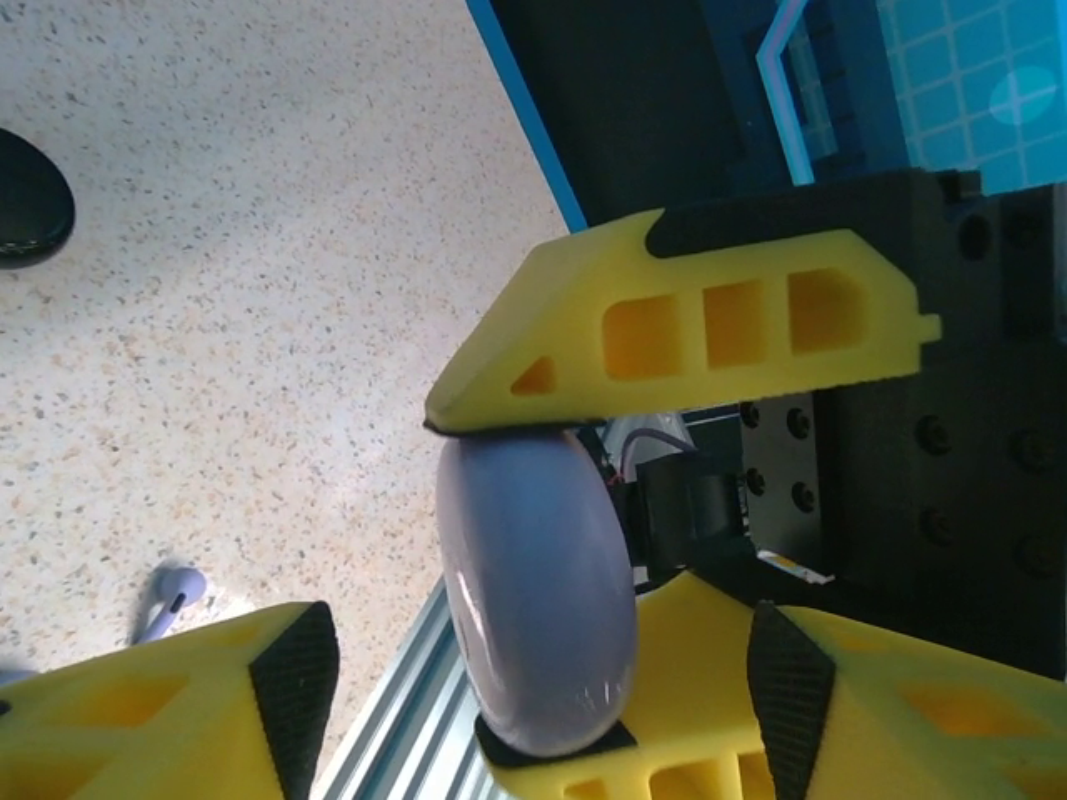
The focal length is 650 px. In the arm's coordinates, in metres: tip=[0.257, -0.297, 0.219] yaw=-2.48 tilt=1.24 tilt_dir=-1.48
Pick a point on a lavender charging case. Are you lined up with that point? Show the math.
Lavender charging case: pixel (534, 617)
Spot straight below the gripper: (542, 637)
Error right in the picture ≈ -0.016 m
Error up in the picture ≈ 0.000 m
Picture right, in the arm's axes = (cos(yaw), sin(yaw)) = (cos(-2.48), sin(-2.48)) = (-0.789, -0.614)
Picture up, in the arm's axes = (-sin(yaw), cos(yaw)) = (0.614, -0.789)
Move = error right · picture right + error up · picture up = -0.016 · (-0.789, -0.614) + 0.000 · (0.614, -0.789) = (0.013, 0.010) m
Target = tip + move = (0.257, -0.297) + (0.013, 0.010) = (0.270, -0.287) m
Distance to move = √(0.013² + 0.010²) = 0.016 m
Lined up (within 0.02 m)? 0.016 < 0.02, so yes
